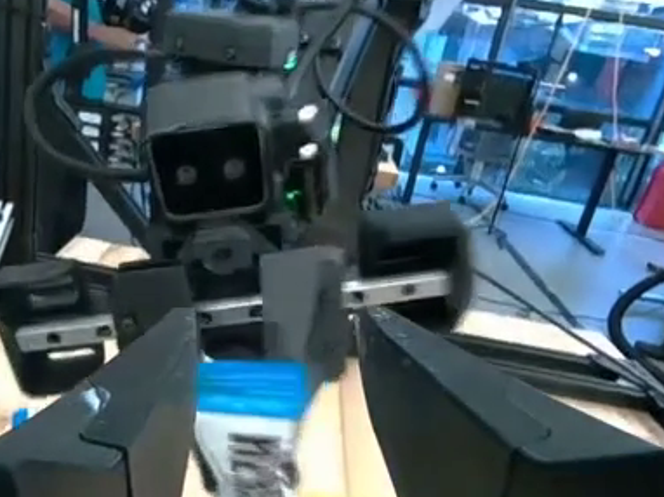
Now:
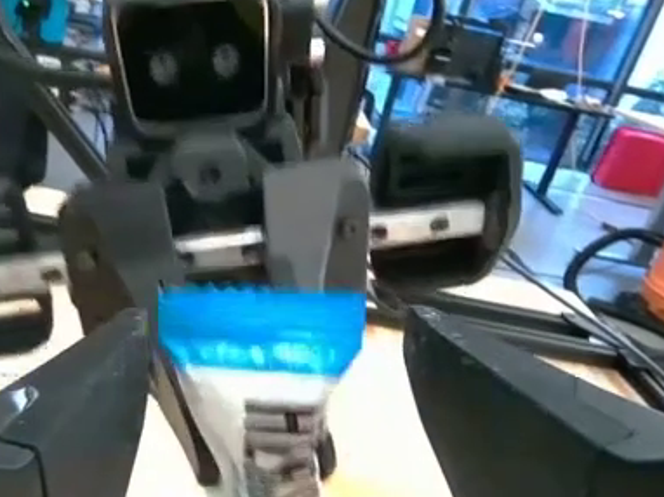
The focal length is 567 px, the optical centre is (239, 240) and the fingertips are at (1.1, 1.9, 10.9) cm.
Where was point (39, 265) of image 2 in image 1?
[94, 324]
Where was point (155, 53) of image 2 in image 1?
[180, 165]
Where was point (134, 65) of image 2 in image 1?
[165, 174]
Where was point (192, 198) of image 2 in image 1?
[209, 271]
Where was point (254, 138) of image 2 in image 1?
[257, 223]
